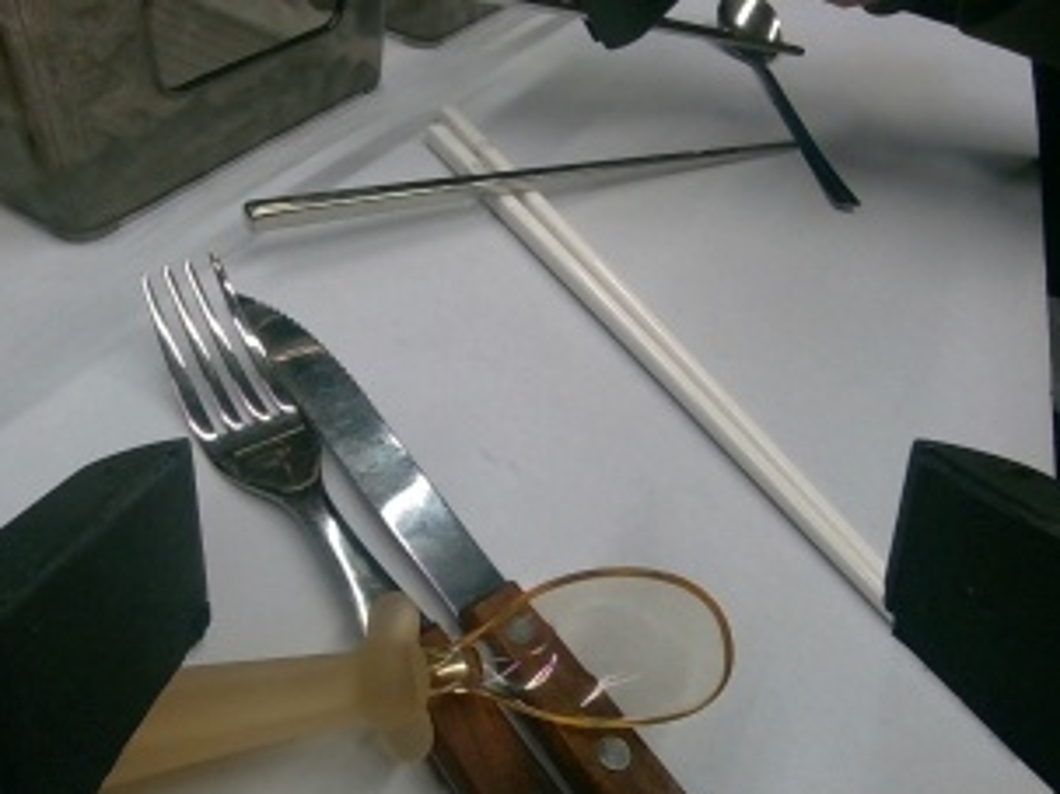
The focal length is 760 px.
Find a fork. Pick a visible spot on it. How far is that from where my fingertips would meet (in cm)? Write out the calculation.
Where the fingertips would meet: pixel (541, 470), depth ≈ 11.4 cm
Fork: pixel (246, 424), depth ≈ 17.1 cm
Forward = object depth - fingertip depth = 17.1 - 11.4 = 5.7 cm
Right of the fingertips ≈ -6.1 cm
Down from the fingertips ≈ -0.6 cm
Distance = sqrt(forward^2 + right^2 + down^2) = sqrt(5.7^2 + (-6.1)^2 + (-0.6)^2) = 8.4 cm
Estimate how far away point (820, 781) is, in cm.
14.0
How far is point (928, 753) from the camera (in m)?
0.147
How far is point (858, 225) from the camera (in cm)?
28.7
